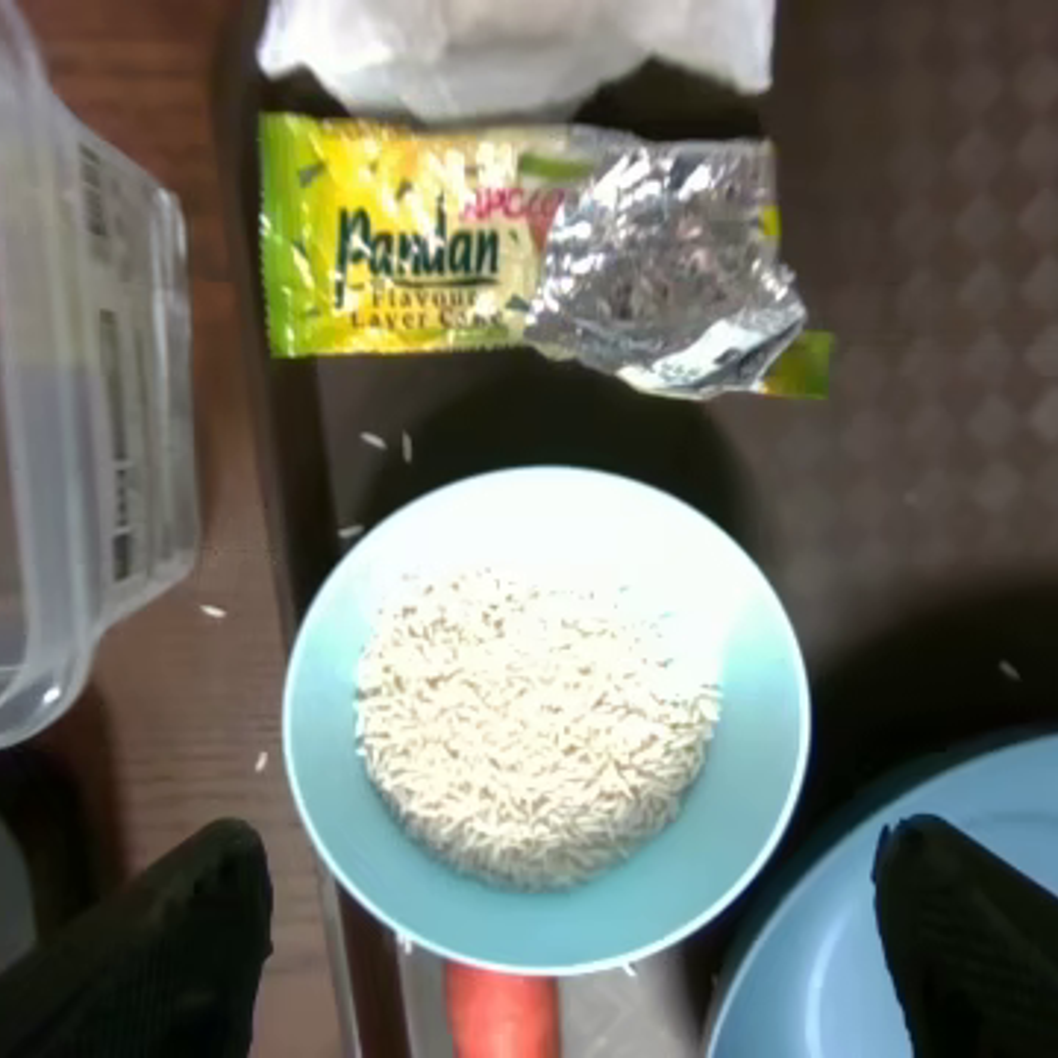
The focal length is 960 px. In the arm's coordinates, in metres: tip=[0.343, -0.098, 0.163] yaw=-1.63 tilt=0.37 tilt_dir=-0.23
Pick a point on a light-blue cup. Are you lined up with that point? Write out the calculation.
Light-blue cup: at (553, 524)
Spot straight below the gripper: (535, 608)
Error right in the picture ≈ 0.005 m
Error up in the picture ≈ 0.023 m
Picture right, in the arm's axes = (cos(yaw), sin(yaw)) = (cos(-1.63), sin(-1.63)) = (-0.059, -0.998)
Picture up, in the arm's axes = (-sin(yaw), cos(yaw)) = (0.998, -0.059)
Move = error right * picture right + error up * picture up = 0.005 * (-0.059, -0.998) + 0.023 * (0.998, -0.059) = (0.023, -0.006) m
Goal = tip + move = (0.343, -0.098) + (0.023, -0.006) = (0.366, -0.104) m
Length of the move = sqrt(0.023^2 + (-0.006)^2) = 0.024 m
Lined up (within 0.02 m)? 0.024 >= 0.02, so no
